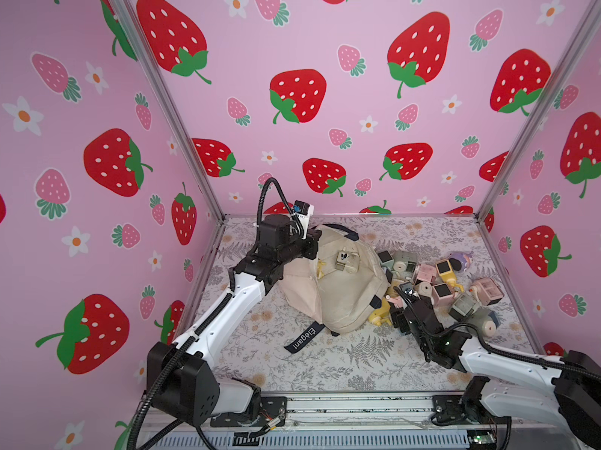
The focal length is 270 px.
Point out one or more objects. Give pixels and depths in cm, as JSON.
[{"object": "purple pencil sharpener", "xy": [460, 261], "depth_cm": 100.0}, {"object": "grey green pencil sharpener", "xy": [405, 263], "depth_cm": 100.6}, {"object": "mint green pencil sharpener", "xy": [386, 259], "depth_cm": 99.5}, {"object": "pale green pencil sharpener", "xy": [466, 302], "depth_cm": 90.7}, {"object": "cream canvas tote bag", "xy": [337, 284], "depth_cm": 103.6}, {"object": "white panda pencil sharpener", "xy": [346, 261], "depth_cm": 101.3}]
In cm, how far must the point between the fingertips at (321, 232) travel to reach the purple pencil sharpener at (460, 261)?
54.6
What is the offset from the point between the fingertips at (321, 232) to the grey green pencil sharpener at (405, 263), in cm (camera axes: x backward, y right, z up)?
-21.2, 29.6, -10.6
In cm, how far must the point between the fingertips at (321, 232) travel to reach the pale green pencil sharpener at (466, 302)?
53.7
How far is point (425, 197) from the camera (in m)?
1.207
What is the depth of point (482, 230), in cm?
125.0
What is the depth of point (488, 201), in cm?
119.1
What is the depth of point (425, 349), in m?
0.681
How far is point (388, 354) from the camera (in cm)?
85.8
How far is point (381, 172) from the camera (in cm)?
110.6
